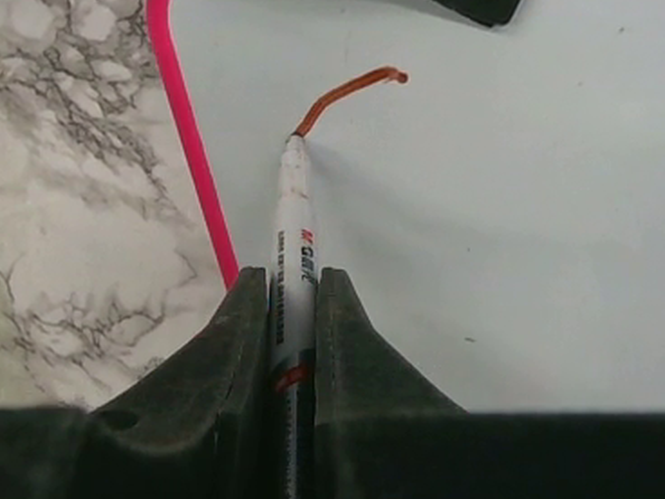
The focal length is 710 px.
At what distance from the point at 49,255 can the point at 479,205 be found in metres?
0.271

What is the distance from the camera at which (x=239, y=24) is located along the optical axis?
0.171 metres

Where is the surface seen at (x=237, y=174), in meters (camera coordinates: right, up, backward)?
(-0.026, 0.020, -0.191)

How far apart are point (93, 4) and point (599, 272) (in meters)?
0.315

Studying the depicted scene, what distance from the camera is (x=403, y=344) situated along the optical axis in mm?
212

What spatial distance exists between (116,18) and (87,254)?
130 mm

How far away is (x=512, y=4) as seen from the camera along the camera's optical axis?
154 millimetres

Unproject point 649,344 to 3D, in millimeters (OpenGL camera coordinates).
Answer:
(93, -28, -210)

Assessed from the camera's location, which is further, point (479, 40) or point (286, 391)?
point (479, 40)

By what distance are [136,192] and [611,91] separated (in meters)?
0.265

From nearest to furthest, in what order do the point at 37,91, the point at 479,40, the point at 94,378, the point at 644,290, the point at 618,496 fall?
1. the point at 618,496
2. the point at 479,40
3. the point at 644,290
4. the point at 94,378
5. the point at 37,91

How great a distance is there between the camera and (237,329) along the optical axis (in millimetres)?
105

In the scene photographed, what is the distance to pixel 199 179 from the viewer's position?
193mm

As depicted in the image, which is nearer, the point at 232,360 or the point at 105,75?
the point at 232,360

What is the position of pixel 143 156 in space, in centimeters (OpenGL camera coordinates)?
(-9.9, 4.9, -37.0)

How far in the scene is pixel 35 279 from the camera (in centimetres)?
37.9

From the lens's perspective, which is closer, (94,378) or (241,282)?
(241,282)

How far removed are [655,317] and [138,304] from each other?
248mm

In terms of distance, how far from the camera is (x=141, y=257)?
36.5 centimetres

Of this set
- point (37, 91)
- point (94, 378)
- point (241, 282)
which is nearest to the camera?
point (241, 282)

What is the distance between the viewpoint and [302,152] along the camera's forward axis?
0.174 metres

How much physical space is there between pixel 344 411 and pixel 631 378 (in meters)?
0.167

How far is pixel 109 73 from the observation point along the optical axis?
38.0 cm
